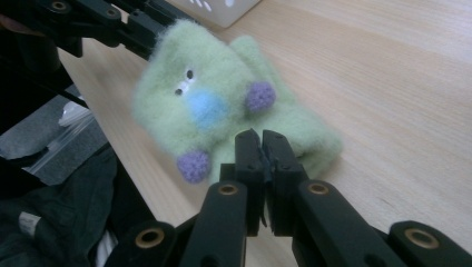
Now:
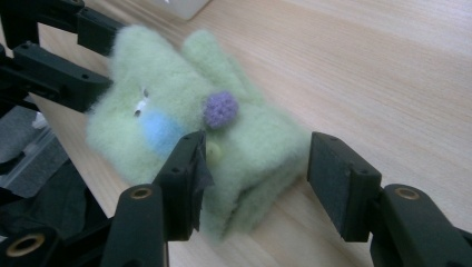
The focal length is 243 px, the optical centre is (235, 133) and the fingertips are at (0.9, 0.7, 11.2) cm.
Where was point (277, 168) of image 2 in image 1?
[304, 151]
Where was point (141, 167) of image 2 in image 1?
[181, 137]
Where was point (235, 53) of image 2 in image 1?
[269, 59]
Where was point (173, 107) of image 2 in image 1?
[220, 86]
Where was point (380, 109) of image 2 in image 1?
[406, 114]
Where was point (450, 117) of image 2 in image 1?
out of view
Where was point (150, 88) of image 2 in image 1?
[201, 69]
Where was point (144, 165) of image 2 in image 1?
[183, 135]
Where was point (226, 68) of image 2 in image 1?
[263, 70]
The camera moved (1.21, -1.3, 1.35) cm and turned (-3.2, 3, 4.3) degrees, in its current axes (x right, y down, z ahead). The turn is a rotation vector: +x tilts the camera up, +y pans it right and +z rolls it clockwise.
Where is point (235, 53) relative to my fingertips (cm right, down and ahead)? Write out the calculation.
Match in image 1: (269, 59)
Lens distortion: small
Without the rotation = (269, 59) rotated by (3.2, -3, -4.3) degrees = (250, 42)
Parallax in x = 250 - 235 = 15 px
Pixels from centre = 250 - 235 = 15 px
Depth = (focal length * move right - pixels from centre * move ahead) / parallax = (243 * 1.21 - 15 * 1.35) / 15 = (294.03 - 20.25) / 15 = 273.78 / 15 = 18.3 cm
Right of the camera = (x - centre x) * depth / focal length = (235 - 235) * 18.3 / 243 = 0.0 cm
Down from the camera = (y - centre y) * depth / focal length = (53 - 133) * 18.3 / 243 = -6.0 cm
Offset = (right, down, depth) - fingertips = (0.0, -6.0, 18.3) - (0.9, 0.7, 11.2) = (-0.9, -6.7, 7.1) cm
Would closing now pinch that exact spot? no
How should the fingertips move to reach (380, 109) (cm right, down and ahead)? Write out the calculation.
Match in image 1: (406, 114)
Lens distortion: small
Without the rotation = (406, 114) rotated by (3.2, -3, -4.3) degrees = (386, 89)
Parallax in y = 89 - 109 = -20 px
Pixels from centre = 89 - 133 = -44 px
Depth = (focal length * move down - pixels from centre * move ahead) / parallax = (243 * (-1.3) - (-44) * 1.35) / (-20) = (-315.9 - (-59.4)) / (-20) = -256.5 / (-20) = 12.8 cm
Right of the camera = (x - centre x) * depth / focal length = (380 - 235) * 12.8 / 243 = 7.6 cm
Down from the camera = (y - centre y) * depth / focal length = (109 - 133) * 12.8 / 243 = -1.3 cm
Offset = (right, down, depth) - fingertips = (7.6, -1.3, 12.8) - (0.9, 0.7, 11.2) = (6.7, -2.0, 1.6) cm
Would closing now pinch that exact spot? no
